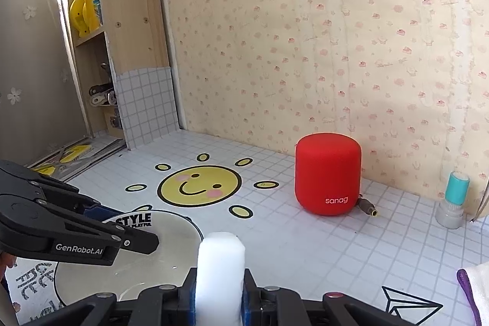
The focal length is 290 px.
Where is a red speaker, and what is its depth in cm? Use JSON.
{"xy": [328, 159], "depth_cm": 28.1}
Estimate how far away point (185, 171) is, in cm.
45.4
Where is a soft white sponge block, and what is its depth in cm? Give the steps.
Pixel: (219, 286)
Edges: (195, 291), (241, 293)
Size in pixels = √((241 − 195)² + (293 − 291)²) = 46 px
Real size ≈ 1.7 cm
Distance = focal length × real size / size in pixels = 290 × 1.7 / 46 = 10.7 cm
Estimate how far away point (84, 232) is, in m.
0.164
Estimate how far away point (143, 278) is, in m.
0.234
